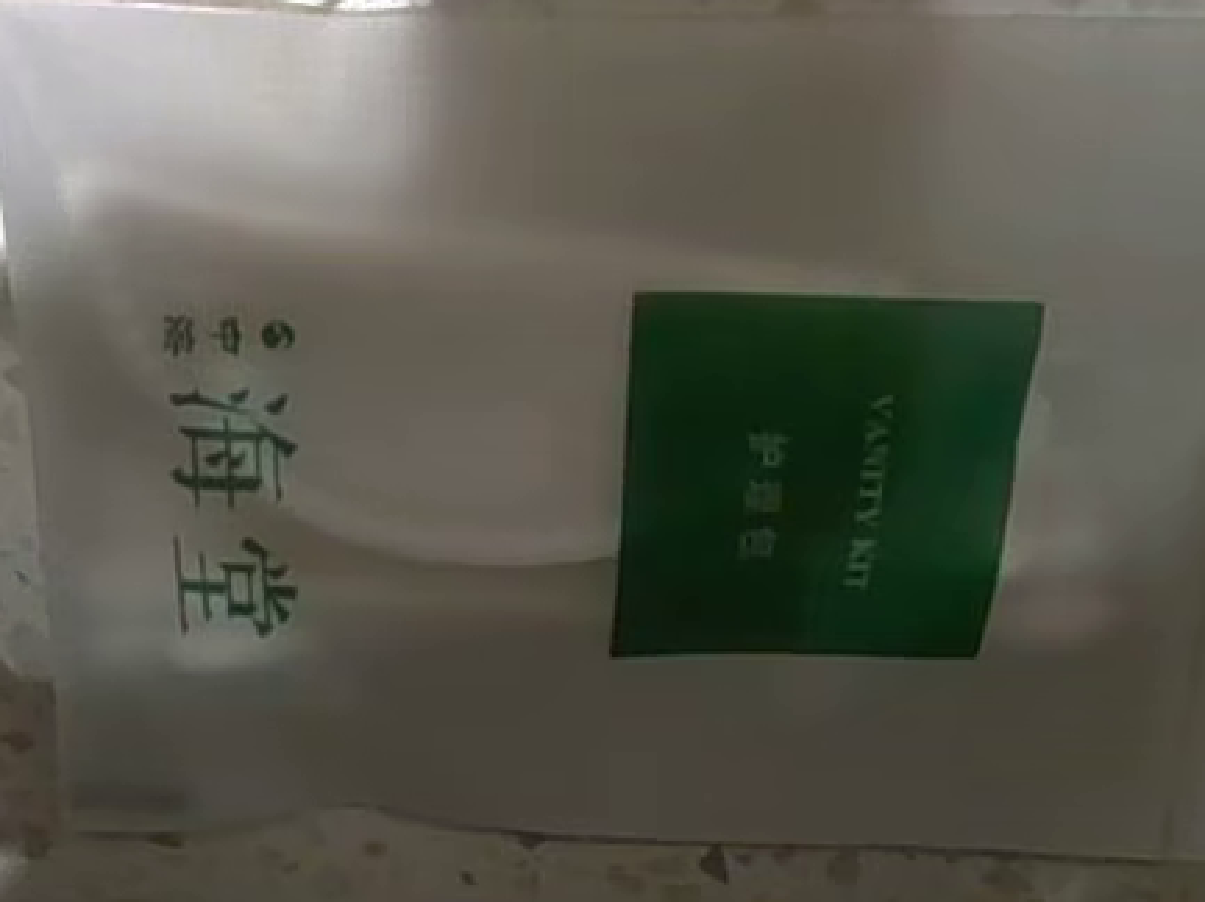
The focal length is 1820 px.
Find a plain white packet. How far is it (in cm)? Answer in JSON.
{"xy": [354, 212], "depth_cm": 12.5}
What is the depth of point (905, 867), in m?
0.159
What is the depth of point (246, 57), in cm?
12.1
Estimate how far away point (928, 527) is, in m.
0.137
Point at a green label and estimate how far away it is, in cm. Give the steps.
Position in the image: (825, 402)
Edges: (626, 473), (1012, 484)
Size in the image = sqrt((1012 - 626)^2 + (484 - 473)^2) = 386 px
Physical size ≈ 2.9 cm
Distance from the camera = focal length * physical size / size in the image = 1820 * 2.9 / 386 = 13.7 cm
